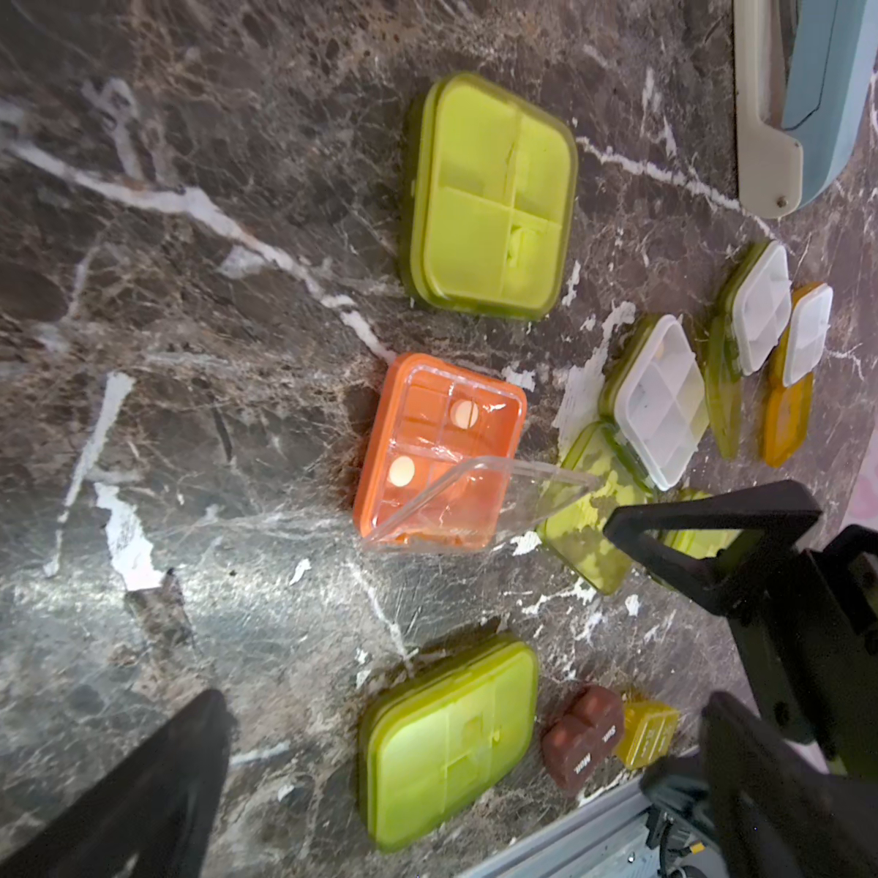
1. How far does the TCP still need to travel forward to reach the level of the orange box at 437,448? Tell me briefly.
About 10.4 cm, forward only.
